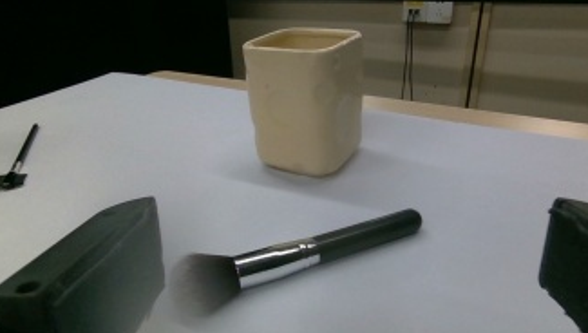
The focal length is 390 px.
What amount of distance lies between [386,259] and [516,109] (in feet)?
4.66

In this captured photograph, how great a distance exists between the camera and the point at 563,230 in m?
0.08

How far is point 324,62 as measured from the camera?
28.9cm

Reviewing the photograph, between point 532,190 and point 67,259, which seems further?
point 532,190

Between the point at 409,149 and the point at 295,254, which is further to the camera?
the point at 409,149

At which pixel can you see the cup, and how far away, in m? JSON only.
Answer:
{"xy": [301, 100], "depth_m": 0.305}

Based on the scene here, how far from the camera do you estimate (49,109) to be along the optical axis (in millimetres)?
563

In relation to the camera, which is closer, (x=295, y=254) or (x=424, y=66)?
(x=295, y=254)

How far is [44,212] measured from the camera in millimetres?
329

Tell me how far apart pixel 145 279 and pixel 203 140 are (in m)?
0.36

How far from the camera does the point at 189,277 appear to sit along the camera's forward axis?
0.708 feet

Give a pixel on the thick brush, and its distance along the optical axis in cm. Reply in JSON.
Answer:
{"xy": [294, 259], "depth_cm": 23.5}

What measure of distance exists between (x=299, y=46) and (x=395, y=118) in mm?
148

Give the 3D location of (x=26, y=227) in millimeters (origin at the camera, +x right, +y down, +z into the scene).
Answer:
(-207, 47, 312)

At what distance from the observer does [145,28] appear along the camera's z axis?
1.40m

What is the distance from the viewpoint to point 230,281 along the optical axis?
22.1 centimetres

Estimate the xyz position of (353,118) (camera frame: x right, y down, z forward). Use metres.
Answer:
(0.053, -0.042, 0.344)

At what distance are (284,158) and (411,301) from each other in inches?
6.66

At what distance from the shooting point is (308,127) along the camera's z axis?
0.31 metres
